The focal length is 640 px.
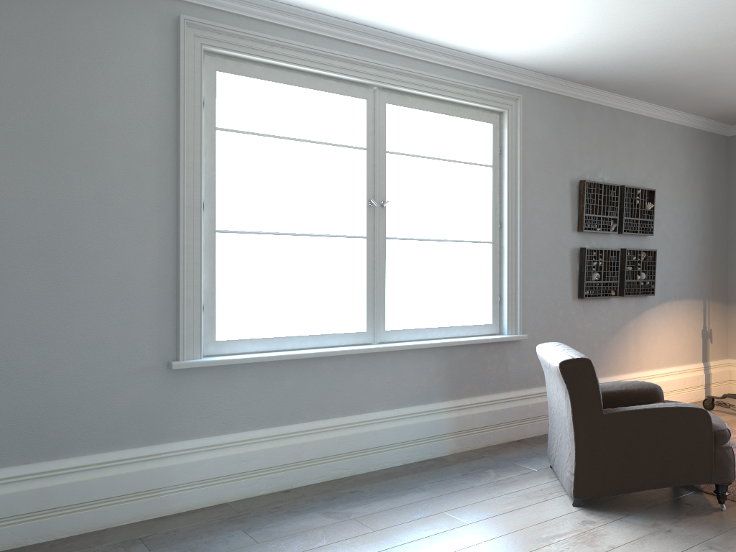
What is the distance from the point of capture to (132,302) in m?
3.18

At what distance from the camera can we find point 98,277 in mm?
3085

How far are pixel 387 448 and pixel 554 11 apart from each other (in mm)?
2807

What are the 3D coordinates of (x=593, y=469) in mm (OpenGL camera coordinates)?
(1170, -1027, -3310)

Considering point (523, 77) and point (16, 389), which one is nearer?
point (16, 389)

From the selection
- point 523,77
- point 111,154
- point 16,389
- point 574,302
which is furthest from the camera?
point 574,302

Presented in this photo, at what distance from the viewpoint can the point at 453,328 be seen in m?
4.45

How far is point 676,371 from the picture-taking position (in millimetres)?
5971

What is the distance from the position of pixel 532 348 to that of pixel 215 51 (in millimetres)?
3081

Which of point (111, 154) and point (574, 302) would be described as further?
point (574, 302)

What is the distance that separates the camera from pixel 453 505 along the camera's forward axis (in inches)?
133

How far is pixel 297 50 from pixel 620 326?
3622 mm

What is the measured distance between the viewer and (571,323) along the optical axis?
16.8 ft

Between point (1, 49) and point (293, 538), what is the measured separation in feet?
8.46

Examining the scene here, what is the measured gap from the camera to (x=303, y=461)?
3.69 m

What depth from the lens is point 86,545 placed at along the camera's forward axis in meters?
2.87

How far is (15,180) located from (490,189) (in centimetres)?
309

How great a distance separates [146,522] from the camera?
3142mm

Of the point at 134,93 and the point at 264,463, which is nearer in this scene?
the point at 134,93

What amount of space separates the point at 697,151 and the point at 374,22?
4003 millimetres

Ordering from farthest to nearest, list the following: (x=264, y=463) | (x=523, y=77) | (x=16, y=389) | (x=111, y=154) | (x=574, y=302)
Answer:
(x=574, y=302), (x=523, y=77), (x=264, y=463), (x=111, y=154), (x=16, y=389)

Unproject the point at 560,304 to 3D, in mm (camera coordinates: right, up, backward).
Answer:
(1524, -258, -5054)

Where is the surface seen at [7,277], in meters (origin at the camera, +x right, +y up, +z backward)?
(-1.62, -0.02, -2.86)
